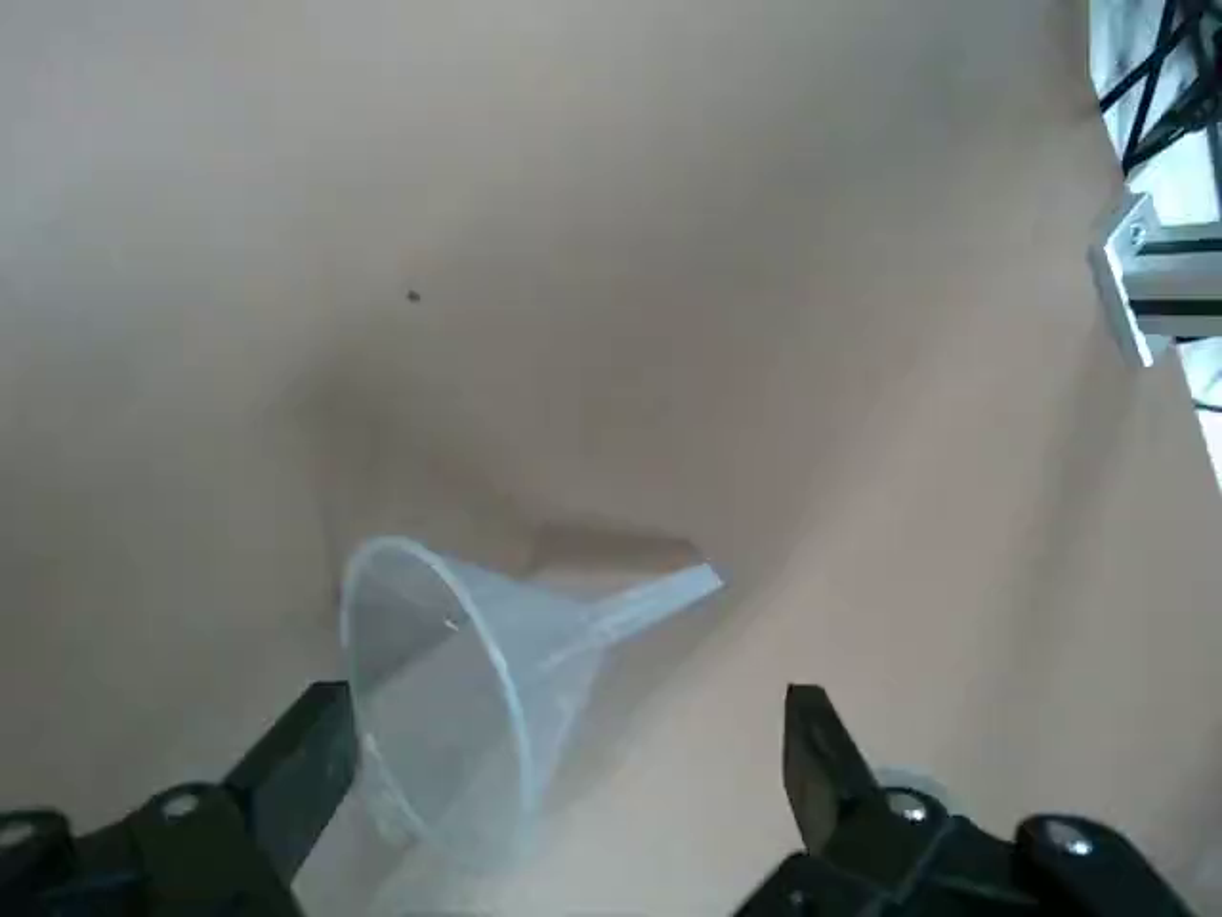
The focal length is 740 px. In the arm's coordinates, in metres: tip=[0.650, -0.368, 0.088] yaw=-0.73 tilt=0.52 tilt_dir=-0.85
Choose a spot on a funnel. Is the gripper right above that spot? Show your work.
Funnel: at (472, 663)
Where the gripper would land: (458, 590)
Offset right in the image ≈ 0.006 m
Offset up in the image ≈ -0.029 m
Image right, in the arm's axes = (cos(yaw), sin(yaw)) = (cos(-0.73), sin(-0.73)) = (0.745, -0.667)
Image up, in the arm's axes = (-sin(yaw), cos(yaw)) = (0.667, 0.745)
Move = offset right · image right + offset up · image up = 0.006 · (0.745, -0.667) + (-0.029) · (0.667, 0.745) = (-0.015, -0.026) m
Target = tip + move = (0.650, -0.368) + (-0.015, -0.026) = (0.635, -0.394) m
Distance to move = √((-0.015)² + (-0.026)²) = 0.030 m
Lined up (within 0.02 m)? 0.030 ≥ 0.02, so no
